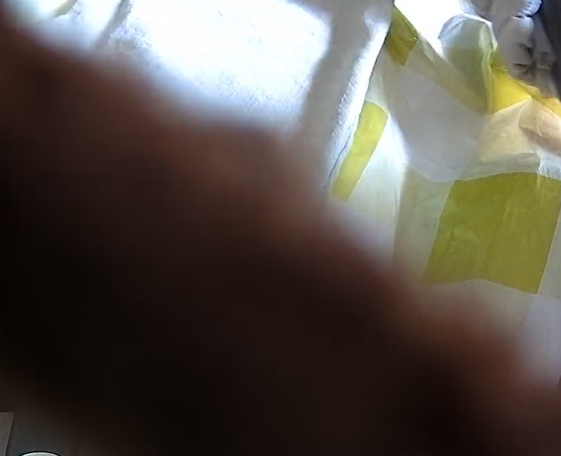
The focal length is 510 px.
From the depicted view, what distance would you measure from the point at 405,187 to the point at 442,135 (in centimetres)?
4.6

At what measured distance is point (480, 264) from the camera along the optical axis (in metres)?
0.190

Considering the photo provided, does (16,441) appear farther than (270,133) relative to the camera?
No

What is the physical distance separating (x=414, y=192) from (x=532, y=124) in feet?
0.233

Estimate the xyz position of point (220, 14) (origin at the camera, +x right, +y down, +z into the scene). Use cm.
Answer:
(-2.8, -10.7, 24.1)

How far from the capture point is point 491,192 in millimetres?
206

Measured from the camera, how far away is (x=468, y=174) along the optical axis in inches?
8.77

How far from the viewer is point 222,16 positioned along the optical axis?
0.787 ft

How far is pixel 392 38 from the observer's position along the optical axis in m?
0.280

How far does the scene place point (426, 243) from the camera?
0.209m

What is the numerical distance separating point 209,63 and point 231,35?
2.4 cm

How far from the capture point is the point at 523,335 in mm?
163

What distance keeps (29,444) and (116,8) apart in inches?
9.03

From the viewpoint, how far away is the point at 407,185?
22.1 centimetres

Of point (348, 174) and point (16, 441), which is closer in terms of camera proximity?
point (16, 441)

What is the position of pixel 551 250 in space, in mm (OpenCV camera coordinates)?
(103, 10, 175)

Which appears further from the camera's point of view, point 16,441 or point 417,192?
point 417,192

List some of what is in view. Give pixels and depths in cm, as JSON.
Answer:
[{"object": "yellow-checked bedspread", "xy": [483, 213], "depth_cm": 20.3}]
